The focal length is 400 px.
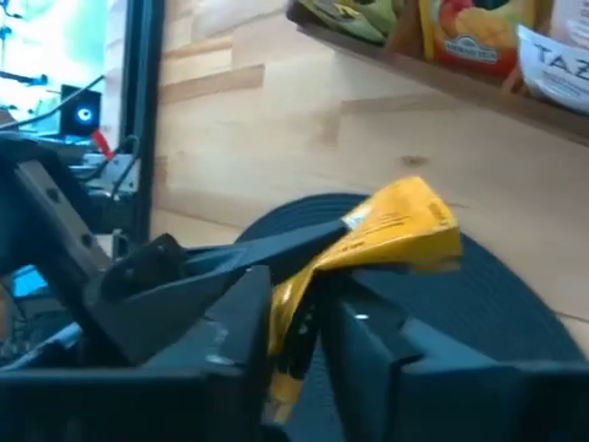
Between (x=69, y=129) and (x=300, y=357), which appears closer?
(x=300, y=357)

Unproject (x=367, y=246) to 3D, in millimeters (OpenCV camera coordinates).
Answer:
(16, 6, 91)

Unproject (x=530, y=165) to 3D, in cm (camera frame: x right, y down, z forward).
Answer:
(13.8, -3.3, 24.4)

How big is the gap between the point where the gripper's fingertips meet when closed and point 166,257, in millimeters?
63

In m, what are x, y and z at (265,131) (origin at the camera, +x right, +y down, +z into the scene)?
(-0.029, -0.087, 0.388)

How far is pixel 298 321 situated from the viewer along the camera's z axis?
0.095 meters

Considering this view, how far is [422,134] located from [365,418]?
0.812 ft

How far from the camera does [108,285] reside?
0.123 metres

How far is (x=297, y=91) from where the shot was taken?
0.361 m

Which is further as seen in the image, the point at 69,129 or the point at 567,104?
the point at 69,129

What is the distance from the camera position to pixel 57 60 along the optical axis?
3037 millimetres

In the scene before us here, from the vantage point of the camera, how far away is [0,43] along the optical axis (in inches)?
133.64

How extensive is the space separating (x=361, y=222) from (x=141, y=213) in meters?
0.479

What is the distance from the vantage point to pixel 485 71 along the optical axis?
9.60 inches

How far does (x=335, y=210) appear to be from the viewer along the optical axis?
33.2 cm

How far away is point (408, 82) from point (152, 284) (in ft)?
0.783

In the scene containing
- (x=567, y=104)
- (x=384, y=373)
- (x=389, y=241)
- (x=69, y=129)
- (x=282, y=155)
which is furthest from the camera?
(x=69, y=129)

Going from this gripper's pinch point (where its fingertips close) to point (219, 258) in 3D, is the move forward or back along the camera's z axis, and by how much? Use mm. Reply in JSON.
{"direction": "forward", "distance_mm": 36}

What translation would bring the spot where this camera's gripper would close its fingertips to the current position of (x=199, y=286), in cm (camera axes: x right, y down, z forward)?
(-3.1, 0.3, 1.2)

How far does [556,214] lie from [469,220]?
0.153 ft

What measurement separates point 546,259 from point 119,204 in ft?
1.528

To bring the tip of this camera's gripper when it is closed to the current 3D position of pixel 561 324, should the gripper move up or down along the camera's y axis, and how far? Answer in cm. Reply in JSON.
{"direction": "down", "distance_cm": 4.0}

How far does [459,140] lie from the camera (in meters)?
0.270

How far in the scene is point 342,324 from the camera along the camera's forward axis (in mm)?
81

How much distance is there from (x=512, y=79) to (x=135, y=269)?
7.84 inches

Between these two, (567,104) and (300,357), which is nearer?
(300,357)

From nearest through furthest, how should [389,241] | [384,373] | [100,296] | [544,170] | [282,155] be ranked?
[384,373]
[389,241]
[100,296]
[544,170]
[282,155]
